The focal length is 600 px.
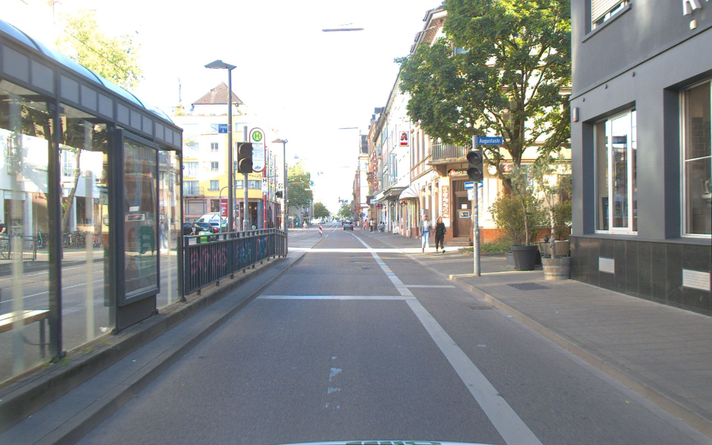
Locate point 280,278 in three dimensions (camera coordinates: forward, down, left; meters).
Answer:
(15.34, 1.45, 2.08)

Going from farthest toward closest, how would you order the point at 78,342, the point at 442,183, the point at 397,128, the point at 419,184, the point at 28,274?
1. the point at 397,128
2. the point at 419,184
3. the point at 442,183
4. the point at 78,342
5. the point at 28,274

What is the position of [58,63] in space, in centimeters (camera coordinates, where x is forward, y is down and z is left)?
(523, -129, 265)

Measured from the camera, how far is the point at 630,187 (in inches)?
449

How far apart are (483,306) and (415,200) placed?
33002 millimetres

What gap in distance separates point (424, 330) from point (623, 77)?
20.9 feet

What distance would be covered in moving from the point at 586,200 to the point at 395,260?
419 inches

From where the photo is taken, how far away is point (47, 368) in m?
4.88

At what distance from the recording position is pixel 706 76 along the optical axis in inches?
357

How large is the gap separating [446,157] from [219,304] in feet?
74.0

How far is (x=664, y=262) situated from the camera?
383 inches

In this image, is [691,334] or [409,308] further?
[409,308]

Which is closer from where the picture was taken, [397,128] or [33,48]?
[33,48]

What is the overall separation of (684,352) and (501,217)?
12291 millimetres

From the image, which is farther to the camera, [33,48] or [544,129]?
[544,129]

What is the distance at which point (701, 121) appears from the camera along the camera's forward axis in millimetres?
9494

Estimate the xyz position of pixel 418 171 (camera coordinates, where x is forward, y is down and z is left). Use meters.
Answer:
(42.26, -3.21, -4.01)

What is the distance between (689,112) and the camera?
9.73 metres

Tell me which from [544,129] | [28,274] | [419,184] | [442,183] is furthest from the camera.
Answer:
[419,184]

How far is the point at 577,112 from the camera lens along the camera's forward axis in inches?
520

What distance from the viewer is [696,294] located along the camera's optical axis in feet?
29.4

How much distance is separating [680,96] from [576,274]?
194 inches

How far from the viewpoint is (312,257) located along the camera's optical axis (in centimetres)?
2421
